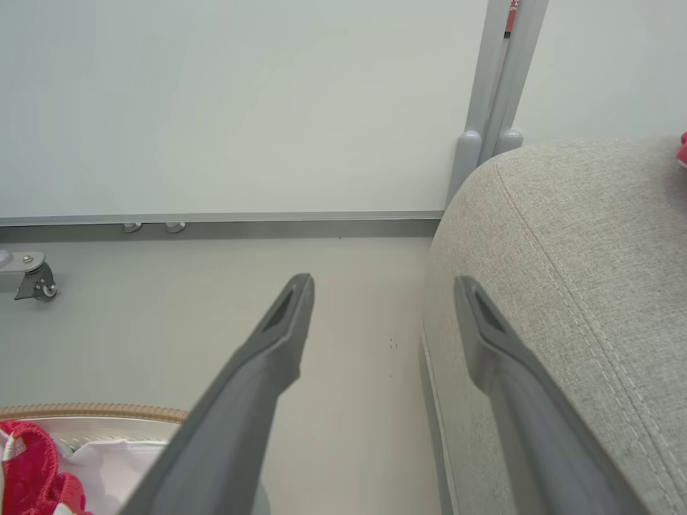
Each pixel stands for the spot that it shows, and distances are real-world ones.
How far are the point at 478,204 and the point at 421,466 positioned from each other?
13.75 inches

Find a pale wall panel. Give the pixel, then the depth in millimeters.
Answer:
(200,107), 607 millimeters

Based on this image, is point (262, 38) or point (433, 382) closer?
point (433, 382)

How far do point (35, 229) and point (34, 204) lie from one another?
0.179 m

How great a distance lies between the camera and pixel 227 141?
0.643 meters

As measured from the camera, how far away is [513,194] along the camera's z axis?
28.3 cm

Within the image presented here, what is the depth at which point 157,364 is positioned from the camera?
0.581 meters

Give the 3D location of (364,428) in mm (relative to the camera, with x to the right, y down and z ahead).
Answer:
(30, 243, 482)

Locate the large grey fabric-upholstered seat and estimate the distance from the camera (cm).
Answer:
(592, 300), 18.6 cm

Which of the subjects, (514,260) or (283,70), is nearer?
(514,260)

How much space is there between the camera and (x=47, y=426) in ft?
1.188

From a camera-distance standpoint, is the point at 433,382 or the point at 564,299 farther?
the point at 433,382

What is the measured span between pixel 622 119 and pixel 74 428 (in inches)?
35.67

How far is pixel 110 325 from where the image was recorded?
25.55 inches

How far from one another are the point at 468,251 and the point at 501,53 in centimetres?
40.9

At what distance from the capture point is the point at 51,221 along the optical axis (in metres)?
0.772

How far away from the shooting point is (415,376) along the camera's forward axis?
53.9cm

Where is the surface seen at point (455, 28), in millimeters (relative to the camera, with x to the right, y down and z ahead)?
(163, -333, 516)

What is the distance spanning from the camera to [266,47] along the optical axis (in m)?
0.547
